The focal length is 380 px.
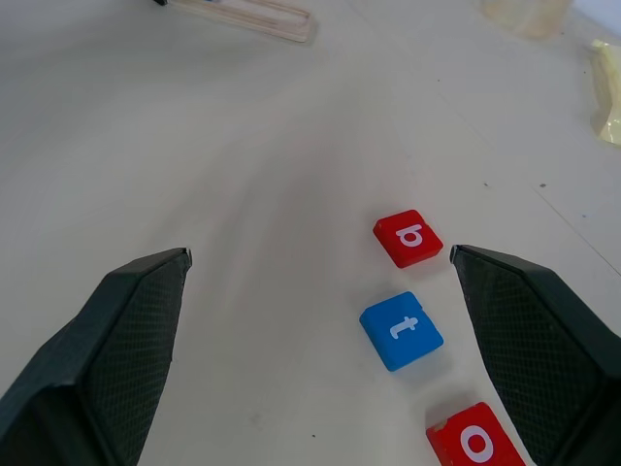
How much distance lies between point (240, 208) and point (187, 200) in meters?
0.03

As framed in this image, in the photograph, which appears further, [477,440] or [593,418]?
[477,440]

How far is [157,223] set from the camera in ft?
0.69

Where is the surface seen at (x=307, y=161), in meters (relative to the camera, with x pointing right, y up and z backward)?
(0.002, 0.048, -0.259)

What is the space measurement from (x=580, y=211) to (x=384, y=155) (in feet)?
0.48

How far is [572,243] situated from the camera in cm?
25.1

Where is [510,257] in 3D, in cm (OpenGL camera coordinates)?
(4.6, -0.6, -8.6)

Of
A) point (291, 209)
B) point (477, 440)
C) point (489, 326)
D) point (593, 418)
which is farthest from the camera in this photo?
point (291, 209)

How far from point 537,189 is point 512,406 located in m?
0.25

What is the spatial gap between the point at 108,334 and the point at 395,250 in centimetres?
17.4

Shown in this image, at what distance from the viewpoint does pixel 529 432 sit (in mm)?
70

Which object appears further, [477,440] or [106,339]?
[477,440]

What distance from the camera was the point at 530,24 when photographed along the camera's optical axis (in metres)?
0.48

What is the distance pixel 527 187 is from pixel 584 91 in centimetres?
20.6

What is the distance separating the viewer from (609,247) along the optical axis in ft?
0.84

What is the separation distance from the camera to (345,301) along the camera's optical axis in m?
0.20

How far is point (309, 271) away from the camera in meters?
0.21

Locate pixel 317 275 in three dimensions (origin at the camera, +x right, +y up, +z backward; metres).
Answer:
(0.007, -0.023, -0.207)

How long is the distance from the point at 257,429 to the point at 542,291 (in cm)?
12.5

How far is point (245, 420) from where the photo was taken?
15.3 cm

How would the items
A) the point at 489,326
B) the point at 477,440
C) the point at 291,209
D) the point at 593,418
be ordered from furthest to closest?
the point at 291,209 → the point at 477,440 → the point at 489,326 → the point at 593,418

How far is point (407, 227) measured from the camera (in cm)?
22.3
